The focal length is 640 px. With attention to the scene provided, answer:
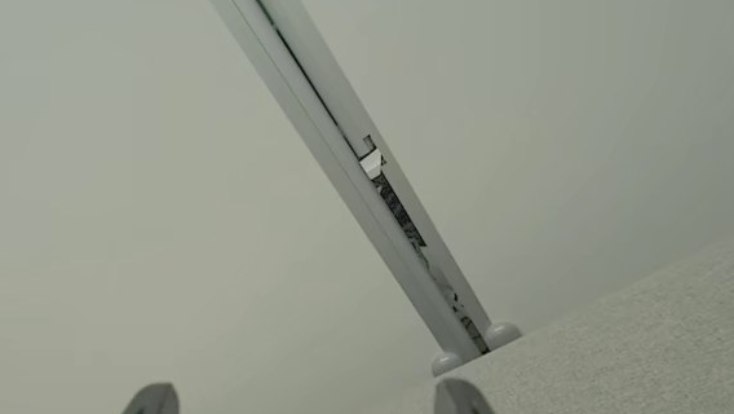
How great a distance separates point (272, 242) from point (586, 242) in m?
0.34

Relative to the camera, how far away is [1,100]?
0.68 metres

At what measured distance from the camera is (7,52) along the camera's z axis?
670 millimetres

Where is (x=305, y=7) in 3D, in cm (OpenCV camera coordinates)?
(-6.1, -18.8, 66.4)

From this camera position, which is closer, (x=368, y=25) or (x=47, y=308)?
(x=368, y=25)

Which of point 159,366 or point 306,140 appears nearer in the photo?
point 306,140

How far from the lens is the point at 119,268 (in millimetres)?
726

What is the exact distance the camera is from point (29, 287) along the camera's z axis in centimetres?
73.6

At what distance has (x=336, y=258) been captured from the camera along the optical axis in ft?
2.36

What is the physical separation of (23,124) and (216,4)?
0.25 meters

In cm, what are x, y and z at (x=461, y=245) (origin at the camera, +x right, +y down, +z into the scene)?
(10.4, 4.3, 72.0)

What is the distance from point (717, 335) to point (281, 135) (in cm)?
46.5

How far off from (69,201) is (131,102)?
0.448ft

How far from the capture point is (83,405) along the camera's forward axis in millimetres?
775

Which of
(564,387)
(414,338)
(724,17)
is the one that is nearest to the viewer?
(564,387)

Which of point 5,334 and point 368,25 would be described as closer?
point 368,25

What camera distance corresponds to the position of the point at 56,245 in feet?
2.37

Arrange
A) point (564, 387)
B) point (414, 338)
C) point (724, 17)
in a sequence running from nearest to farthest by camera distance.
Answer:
1. point (564, 387)
2. point (724, 17)
3. point (414, 338)

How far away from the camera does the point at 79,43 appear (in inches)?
26.29

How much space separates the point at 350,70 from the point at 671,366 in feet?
1.46

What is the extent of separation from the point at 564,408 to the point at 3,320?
0.70m

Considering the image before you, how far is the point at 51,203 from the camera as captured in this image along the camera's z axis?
0.71m

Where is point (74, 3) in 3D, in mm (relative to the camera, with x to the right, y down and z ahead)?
(-291, -201, 659)
